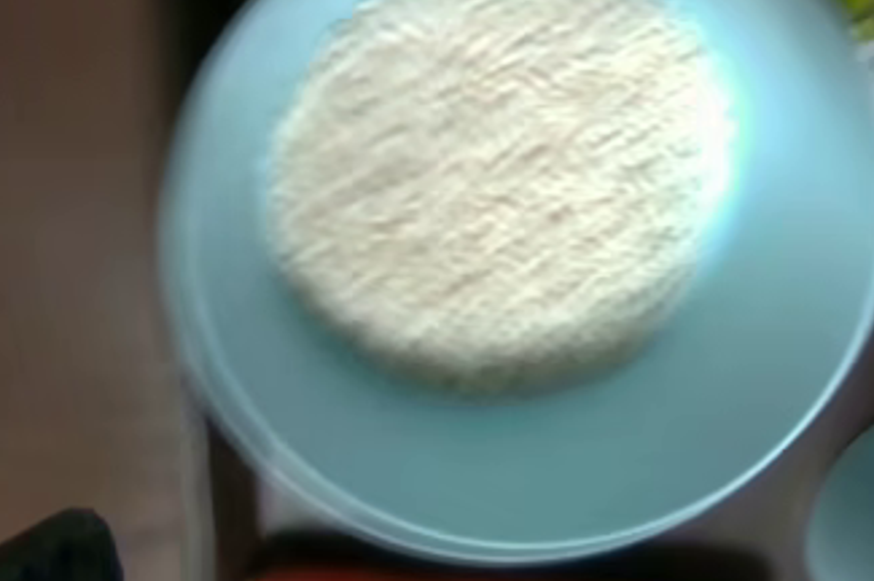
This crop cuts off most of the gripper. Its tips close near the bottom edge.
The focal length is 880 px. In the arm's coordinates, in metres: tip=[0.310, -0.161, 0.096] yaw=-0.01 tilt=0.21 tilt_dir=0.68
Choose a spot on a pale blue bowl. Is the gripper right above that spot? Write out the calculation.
Pale blue bowl: at (544, 477)
Where the gripper would land: (458, 281)
Offset right in the picture ≈ 0.015 m
Offset up in the picture ≈ -0.037 m
Picture right, in the arm's axes = (cos(yaw), sin(yaw)) = (cos(-0.01), sin(-0.01)) = (1.000, -0.010)
Picture up, in the arm's axes = (-sin(yaw), cos(yaw)) = (0.010, 1.000)
Move = offset right * picture right + offset up * picture up = 0.015 * (1.000, -0.010) + (-0.037) * (0.010, 1.000) = (0.015, -0.037) m
Goal = tip + move = (0.310, -0.161) + (0.015, -0.037) = (0.325, -0.198) m
Length of the move = sqrt(0.015^2 + (-0.037)^2) = 0.040 m
Lined up (within 0.02 m)? 0.040 >= 0.02, so no
